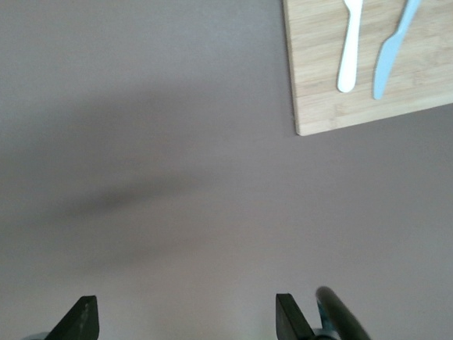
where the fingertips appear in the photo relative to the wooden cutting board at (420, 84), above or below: Below
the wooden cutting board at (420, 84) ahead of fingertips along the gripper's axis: 0.261 m
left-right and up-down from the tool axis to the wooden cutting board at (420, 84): Right: 0.304 m; up: 0.173 m
